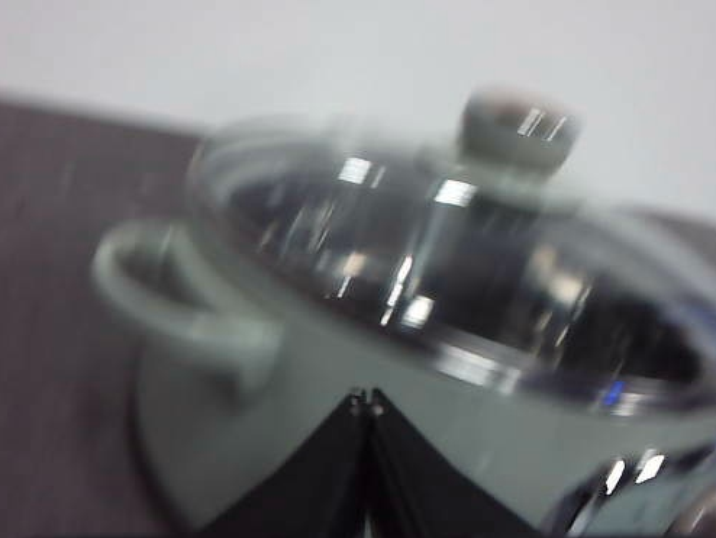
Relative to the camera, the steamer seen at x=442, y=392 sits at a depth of 0.186 m.
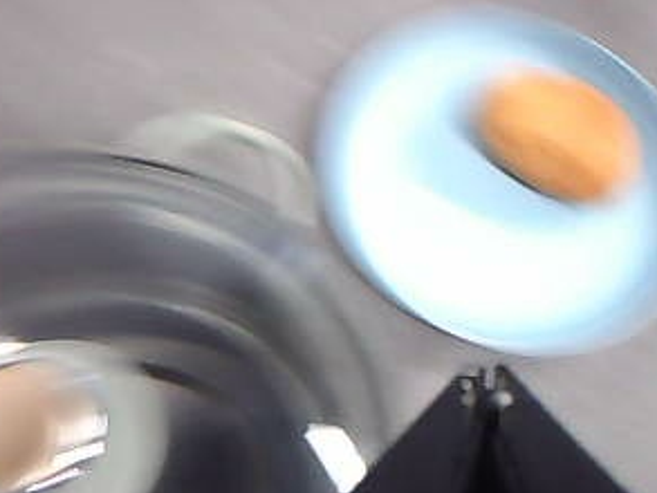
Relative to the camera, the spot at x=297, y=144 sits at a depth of 0.547 m.
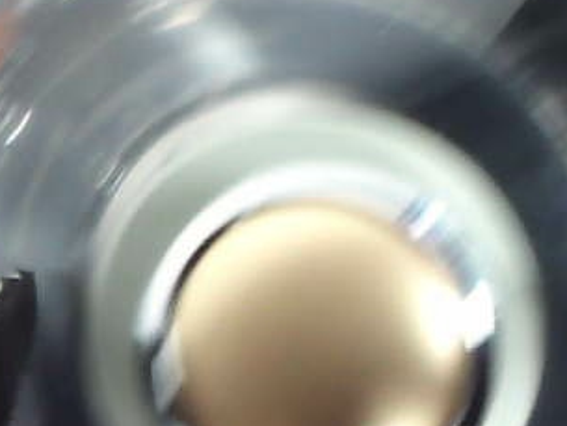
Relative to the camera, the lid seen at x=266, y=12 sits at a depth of 0.196 m.
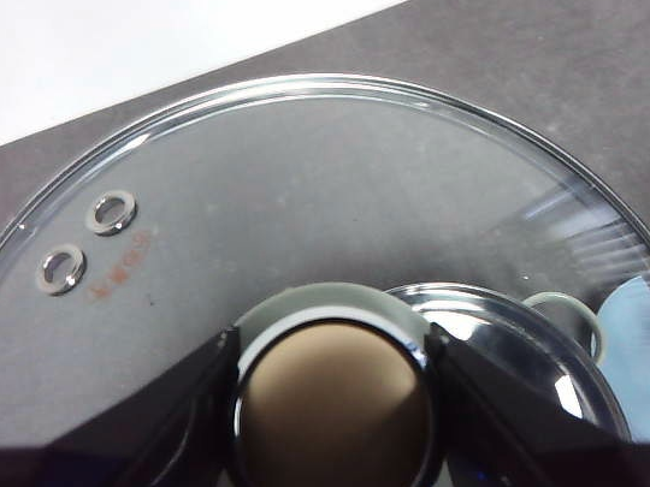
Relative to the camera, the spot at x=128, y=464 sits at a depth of 0.073 m.
